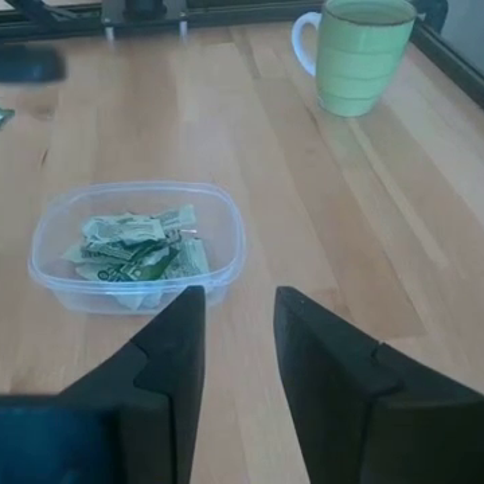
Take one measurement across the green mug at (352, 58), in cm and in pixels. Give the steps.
Real size ~ 11.3 cm
Opposite edges: (297, 58), (401, 58)
Size in pixels = 401 - 297 = 104 px
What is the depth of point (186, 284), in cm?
28.1
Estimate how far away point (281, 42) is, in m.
0.606
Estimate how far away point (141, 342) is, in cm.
7.5
